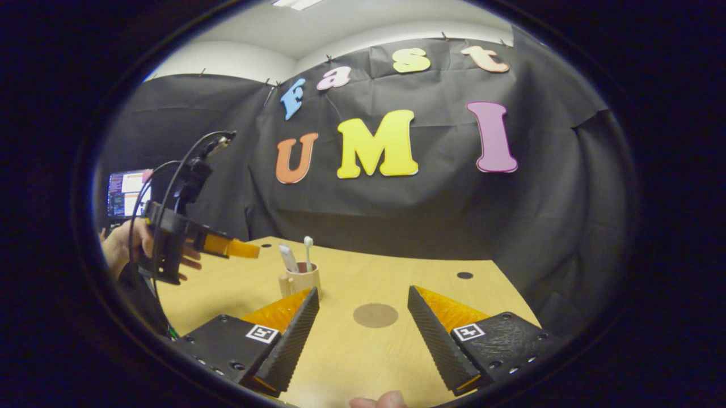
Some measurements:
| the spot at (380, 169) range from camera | 69.7 cm |
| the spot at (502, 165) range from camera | 47.2 cm |
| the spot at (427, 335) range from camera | 8.3 cm |
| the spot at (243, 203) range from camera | 112.4 cm |
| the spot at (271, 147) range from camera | 107.4 cm |
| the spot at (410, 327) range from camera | 27.9 cm |
